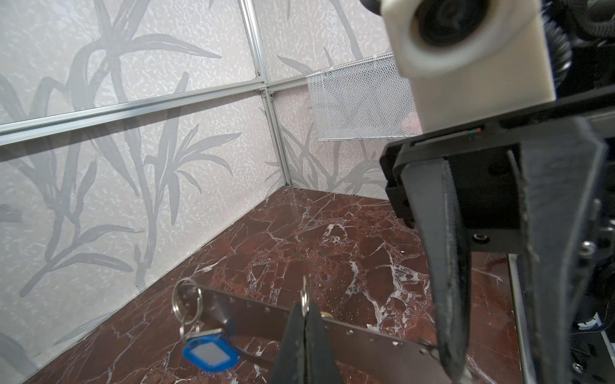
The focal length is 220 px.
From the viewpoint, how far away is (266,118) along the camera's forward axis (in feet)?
2.847

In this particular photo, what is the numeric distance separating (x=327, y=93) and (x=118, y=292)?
75.8 centimetres

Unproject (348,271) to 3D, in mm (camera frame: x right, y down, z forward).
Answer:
(90, 163, 468)

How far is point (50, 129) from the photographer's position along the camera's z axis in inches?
15.80

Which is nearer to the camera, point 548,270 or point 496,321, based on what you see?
point 548,270

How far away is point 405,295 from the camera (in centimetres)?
39.6

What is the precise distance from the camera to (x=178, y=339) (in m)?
0.408

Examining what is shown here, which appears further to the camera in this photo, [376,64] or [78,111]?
[376,64]

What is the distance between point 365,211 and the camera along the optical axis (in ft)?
2.114

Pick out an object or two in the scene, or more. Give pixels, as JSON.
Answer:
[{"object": "keyring", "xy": [210, 354]}, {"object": "split ring", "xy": [186, 299]}]

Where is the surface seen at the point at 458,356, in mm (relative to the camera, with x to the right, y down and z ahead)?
(51, 52, 72)

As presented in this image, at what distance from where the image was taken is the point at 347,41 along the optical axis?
616 mm

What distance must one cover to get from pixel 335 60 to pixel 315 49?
0.076 meters

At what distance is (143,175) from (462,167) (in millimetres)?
672

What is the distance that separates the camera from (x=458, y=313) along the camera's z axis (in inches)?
3.03

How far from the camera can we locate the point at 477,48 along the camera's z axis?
7.2cm

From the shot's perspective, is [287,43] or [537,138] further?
[287,43]
